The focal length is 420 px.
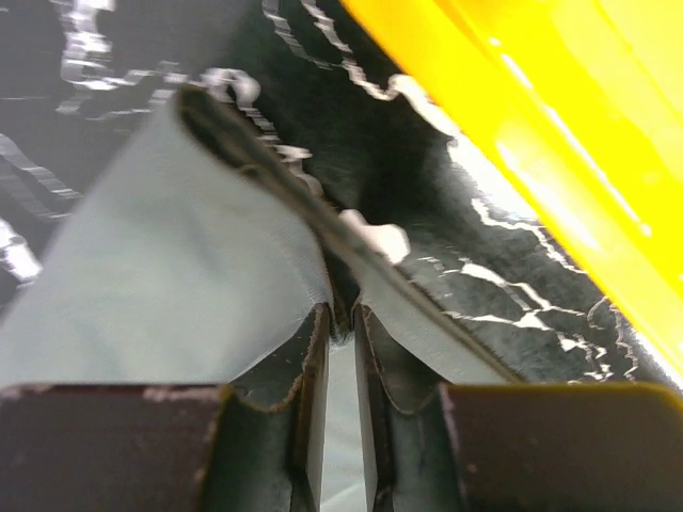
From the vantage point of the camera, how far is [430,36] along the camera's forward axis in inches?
5.13

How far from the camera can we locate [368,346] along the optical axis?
0.342 ft

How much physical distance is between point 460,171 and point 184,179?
105mm

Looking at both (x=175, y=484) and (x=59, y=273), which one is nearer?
(x=175, y=484)

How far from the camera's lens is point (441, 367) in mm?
187

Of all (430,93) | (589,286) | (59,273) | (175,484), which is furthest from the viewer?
(59,273)

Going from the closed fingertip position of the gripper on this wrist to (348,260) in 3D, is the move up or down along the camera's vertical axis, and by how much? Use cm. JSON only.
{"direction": "up", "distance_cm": 1.9}

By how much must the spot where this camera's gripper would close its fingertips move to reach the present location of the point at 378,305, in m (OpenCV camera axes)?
(0.016, 0.000, 0.028)

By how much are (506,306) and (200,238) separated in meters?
0.13

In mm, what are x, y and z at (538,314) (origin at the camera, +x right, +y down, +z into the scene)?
(79, 22, 171)

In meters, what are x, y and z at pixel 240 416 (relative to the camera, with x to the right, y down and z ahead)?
(-0.010, 0.015, 0.041)

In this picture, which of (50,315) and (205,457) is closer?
(205,457)

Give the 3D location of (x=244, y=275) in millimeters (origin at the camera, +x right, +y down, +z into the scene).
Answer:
(-43, 6, 178)

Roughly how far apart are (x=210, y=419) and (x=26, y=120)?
18.9cm

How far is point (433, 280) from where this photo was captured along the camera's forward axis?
0.17 meters

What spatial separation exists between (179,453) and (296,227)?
137 mm

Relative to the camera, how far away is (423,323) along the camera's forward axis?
0.18 m

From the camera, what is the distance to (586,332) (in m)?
0.17

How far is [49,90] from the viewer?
0.16 m

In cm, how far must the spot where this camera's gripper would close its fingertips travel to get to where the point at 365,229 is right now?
3.7

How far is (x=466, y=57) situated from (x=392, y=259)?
77 millimetres

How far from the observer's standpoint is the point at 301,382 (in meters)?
0.08

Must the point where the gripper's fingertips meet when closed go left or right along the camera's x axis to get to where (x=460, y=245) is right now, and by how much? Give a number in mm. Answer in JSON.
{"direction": "right", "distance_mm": 46}

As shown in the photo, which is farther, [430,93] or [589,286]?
[589,286]

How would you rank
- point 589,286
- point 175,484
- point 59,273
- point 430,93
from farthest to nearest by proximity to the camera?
point 59,273 > point 589,286 > point 430,93 > point 175,484

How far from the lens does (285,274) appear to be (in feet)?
0.57

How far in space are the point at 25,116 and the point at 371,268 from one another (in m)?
0.15
